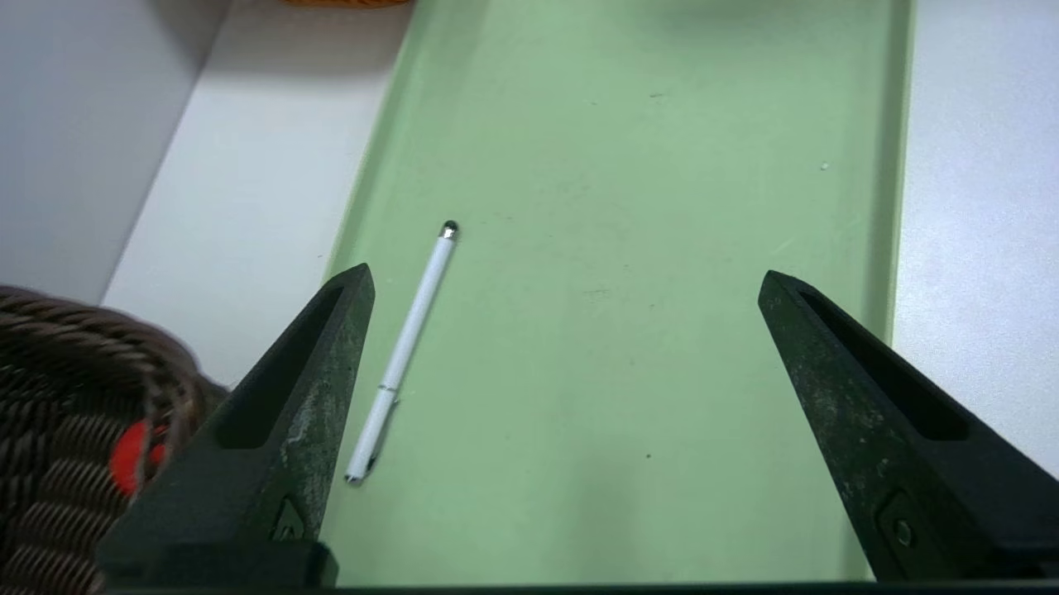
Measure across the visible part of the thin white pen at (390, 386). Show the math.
Real size ≈ 14.0 cm
Opposite edges: (354, 482), (453, 221)
Size in the image = √((453 − 354)² + (482 − 221)²) = 279 px
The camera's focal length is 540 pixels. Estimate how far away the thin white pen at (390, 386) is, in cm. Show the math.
Distance = focal length × real size ÷ size in the image = 540 × 14.0 ÷ 279 = 27.1 cm
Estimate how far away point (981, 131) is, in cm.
23.5
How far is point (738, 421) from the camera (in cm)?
22.7
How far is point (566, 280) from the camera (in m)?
0.264
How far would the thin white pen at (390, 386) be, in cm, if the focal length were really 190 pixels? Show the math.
Distance = focal length × real size ÷ size in the image = 190 × 14.0 ÷ 279 = 9.5 cm
